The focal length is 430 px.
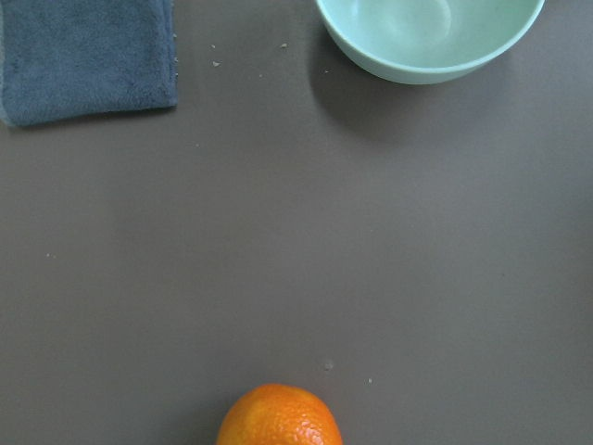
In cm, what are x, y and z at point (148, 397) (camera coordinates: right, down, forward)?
(-9.7, 11.5, 27.9)

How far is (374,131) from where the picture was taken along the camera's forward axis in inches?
11.49

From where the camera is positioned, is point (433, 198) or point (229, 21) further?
point (229, 21)

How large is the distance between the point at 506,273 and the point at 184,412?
0.226m

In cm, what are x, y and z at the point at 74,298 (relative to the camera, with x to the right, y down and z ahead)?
(-15.1, 5.3, 29.0)

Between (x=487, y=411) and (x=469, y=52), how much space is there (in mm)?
224

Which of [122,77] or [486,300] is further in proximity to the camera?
[122,77]

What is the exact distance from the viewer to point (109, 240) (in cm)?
29.3

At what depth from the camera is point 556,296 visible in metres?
0.273

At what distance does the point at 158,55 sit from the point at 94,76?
0.047m

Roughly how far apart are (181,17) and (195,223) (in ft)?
0.497

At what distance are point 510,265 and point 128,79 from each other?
11.19 inches

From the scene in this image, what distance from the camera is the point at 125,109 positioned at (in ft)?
0.978

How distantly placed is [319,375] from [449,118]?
0.627 ft

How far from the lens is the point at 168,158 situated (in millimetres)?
298

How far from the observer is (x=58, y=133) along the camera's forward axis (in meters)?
0.305

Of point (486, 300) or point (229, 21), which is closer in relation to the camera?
point (486, 300)

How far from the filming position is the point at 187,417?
10.86 inches

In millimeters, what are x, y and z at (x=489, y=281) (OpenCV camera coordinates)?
(124, 39, 276)

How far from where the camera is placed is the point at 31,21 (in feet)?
1.004

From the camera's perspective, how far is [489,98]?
290mm
